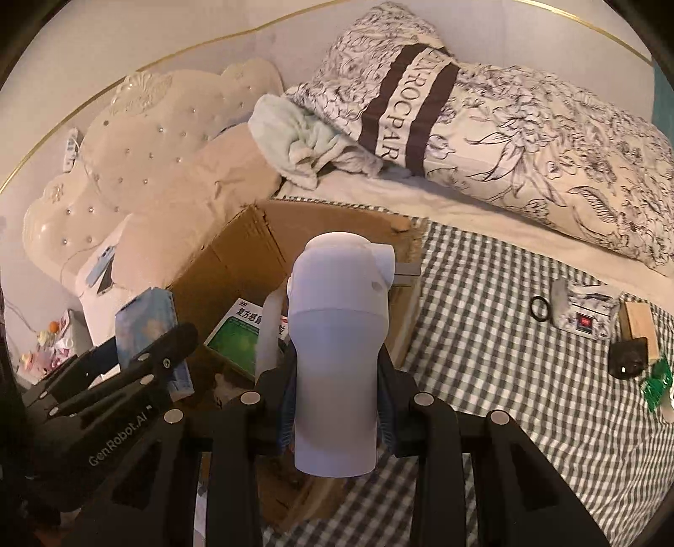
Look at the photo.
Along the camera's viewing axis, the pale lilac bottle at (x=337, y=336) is 9.5 cm out.
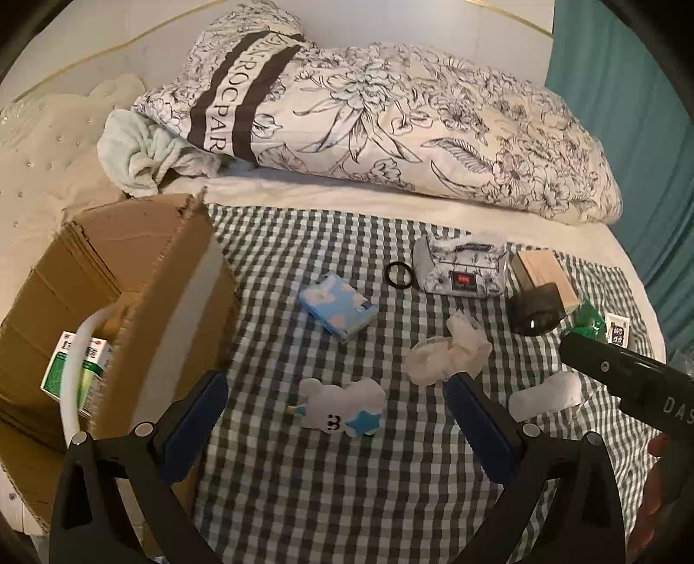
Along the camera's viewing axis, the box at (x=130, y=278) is 27.7 cm out.
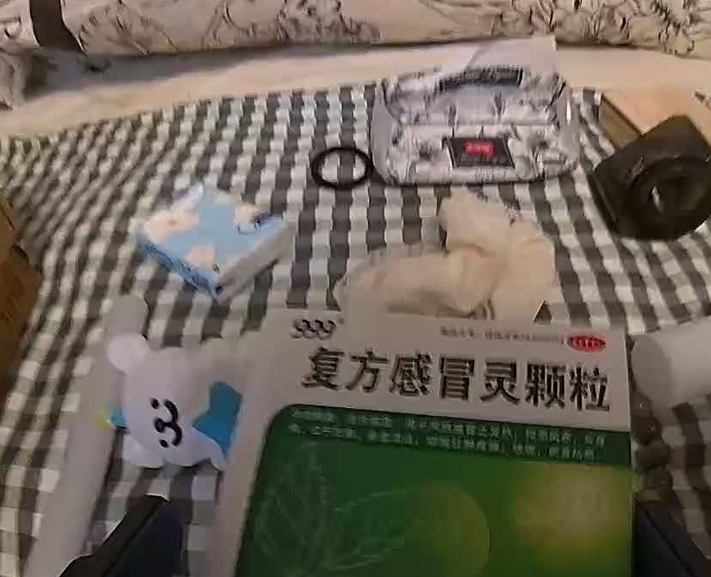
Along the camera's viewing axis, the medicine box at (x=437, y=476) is 10.1 cm out.
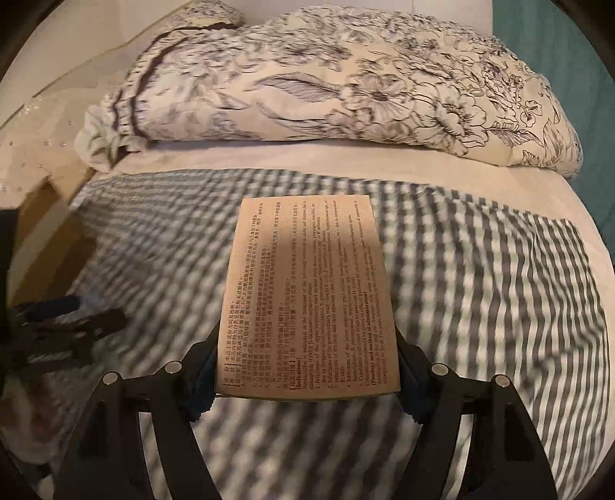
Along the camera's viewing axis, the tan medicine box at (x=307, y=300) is 9.8 cm out.
